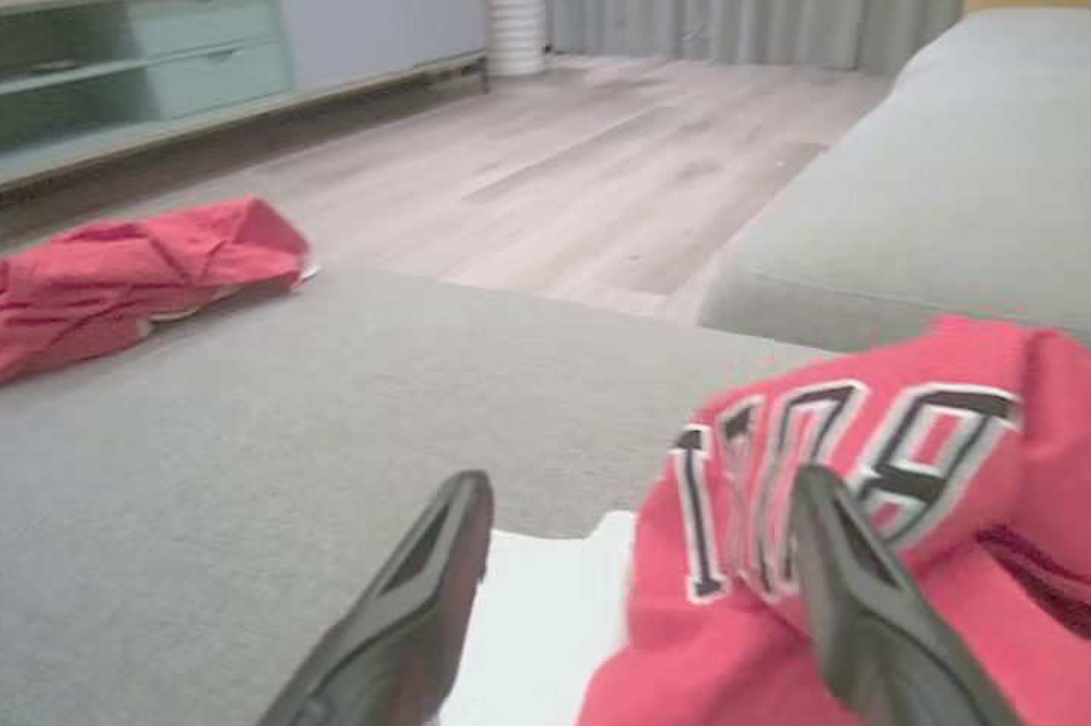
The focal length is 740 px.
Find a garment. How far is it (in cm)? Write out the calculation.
Pixel: (70, 298)
Edges: (43, 242), (82, 359)
Span in pixels = sqrt((82 - 43)**2 + (359 - 242)**2) = 123 px
Physical span ~ 6.9 cm
Depth = focal length * physical span / span in pixels = 740 * 6.9 / 123 = 41.5 cm
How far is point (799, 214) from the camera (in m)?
0.698
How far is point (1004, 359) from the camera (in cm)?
19.0
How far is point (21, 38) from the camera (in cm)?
168.3
